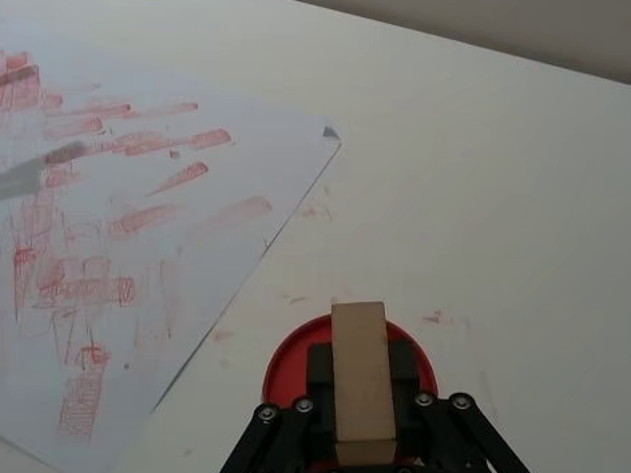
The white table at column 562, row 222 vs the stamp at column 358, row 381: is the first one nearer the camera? Nope
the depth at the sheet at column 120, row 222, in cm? The camera sees the sheet at column 120, row 222 at a depth of 26.8 centimeters.
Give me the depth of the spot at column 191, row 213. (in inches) Along the camera's viewing axis, the spot at column 191, row 213 is 10.7 inches out.
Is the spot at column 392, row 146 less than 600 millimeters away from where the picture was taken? Yep
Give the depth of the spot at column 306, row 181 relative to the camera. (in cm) From where the picture was taken, the spot at column 306, row 181 is about 28.6 centimeters away.
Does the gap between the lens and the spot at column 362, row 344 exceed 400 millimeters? Nope
